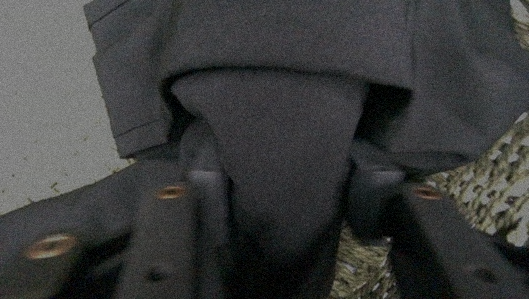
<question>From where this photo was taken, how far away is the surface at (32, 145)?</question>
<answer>Maybe 16 centimeters.</answer>
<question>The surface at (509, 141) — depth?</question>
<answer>14 centimeters or so.</answer>
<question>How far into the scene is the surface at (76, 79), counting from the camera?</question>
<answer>About 16 centimeters from the camera.</answer>
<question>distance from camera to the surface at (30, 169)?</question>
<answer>It's about 16 centimeters away.</answer>
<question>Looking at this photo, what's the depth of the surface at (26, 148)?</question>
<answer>I'd say 16 centimeters.</answer>
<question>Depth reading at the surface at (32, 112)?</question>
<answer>16 centimeters from the camera.</answer>
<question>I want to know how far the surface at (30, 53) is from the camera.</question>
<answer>I'd say 16 centimeters.</answer>
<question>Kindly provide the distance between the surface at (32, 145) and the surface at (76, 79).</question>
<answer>About 5 centimeters.</answer>
